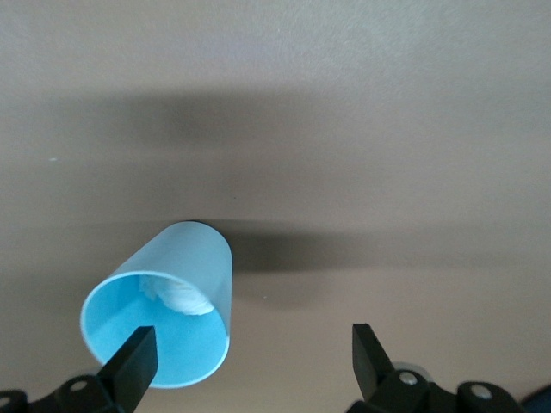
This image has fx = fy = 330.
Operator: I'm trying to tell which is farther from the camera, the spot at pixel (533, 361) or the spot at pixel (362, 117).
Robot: the spot at pixel (533, 361)
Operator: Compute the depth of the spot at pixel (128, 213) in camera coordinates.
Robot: 23.6 centimeters
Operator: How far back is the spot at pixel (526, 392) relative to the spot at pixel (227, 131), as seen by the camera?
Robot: 8.1 centimeters
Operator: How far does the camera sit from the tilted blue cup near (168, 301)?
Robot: 23.3 centimeters
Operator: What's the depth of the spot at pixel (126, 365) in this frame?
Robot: 11.9 centimeters
